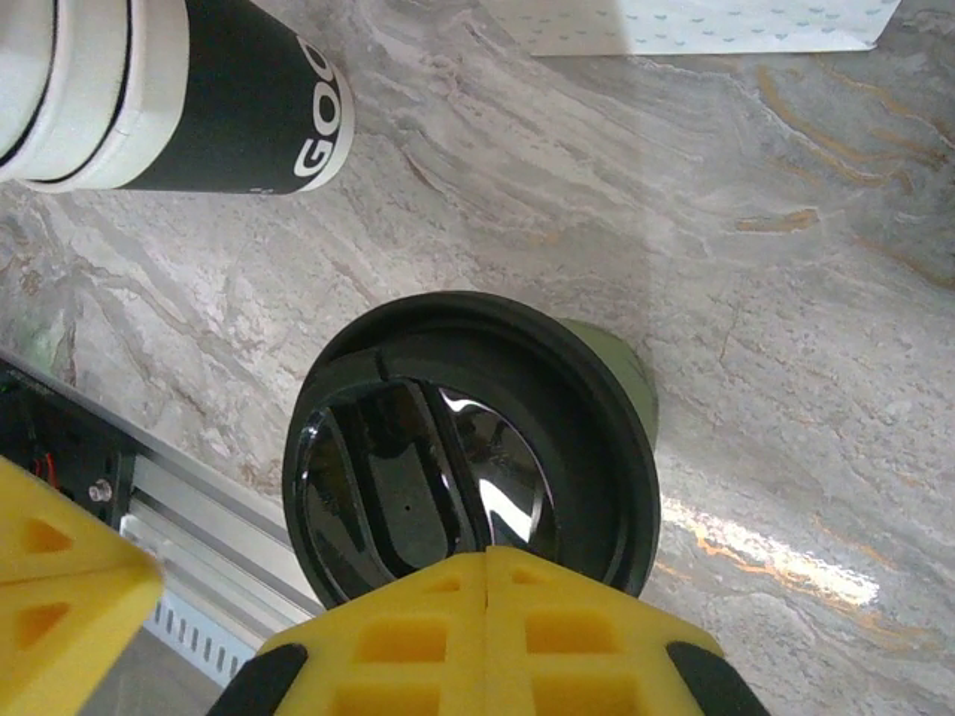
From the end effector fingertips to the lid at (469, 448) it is 2.5 cm.
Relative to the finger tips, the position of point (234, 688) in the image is lower.
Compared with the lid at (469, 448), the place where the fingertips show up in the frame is lower.
